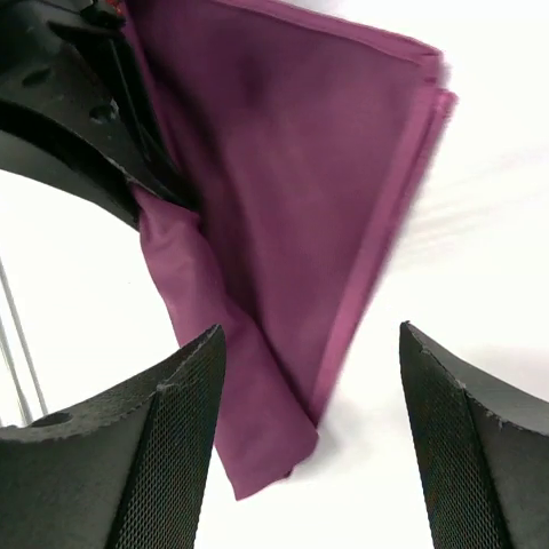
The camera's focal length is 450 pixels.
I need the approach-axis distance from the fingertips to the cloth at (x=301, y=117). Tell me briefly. 0.100 m or so.
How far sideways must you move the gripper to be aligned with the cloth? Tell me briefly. Around 0.004 m to the left.
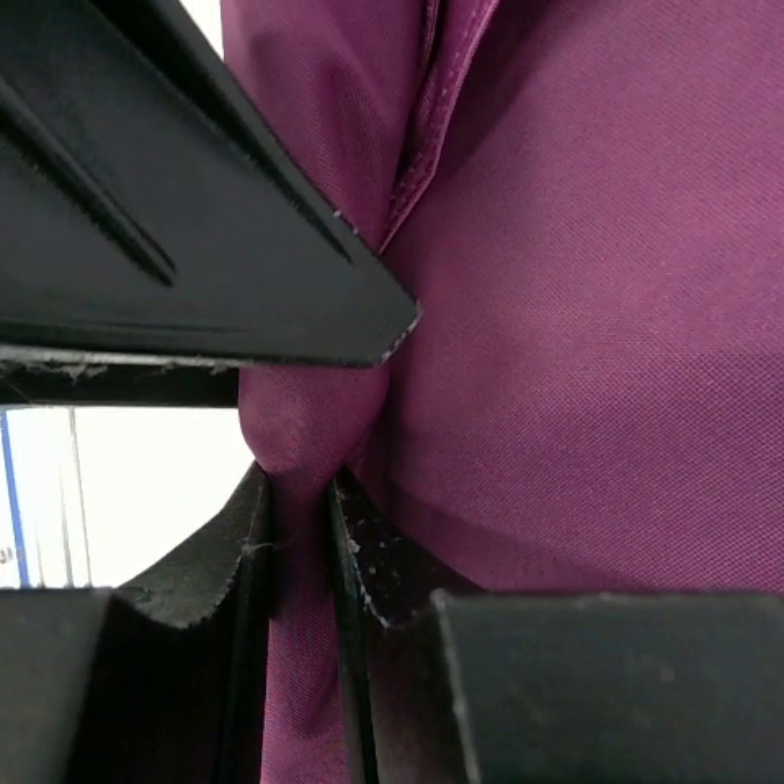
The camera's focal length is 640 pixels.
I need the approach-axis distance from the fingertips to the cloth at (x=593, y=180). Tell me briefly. 0.014 m or so.
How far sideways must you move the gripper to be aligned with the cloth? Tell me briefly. Around 0.049 m to the right.
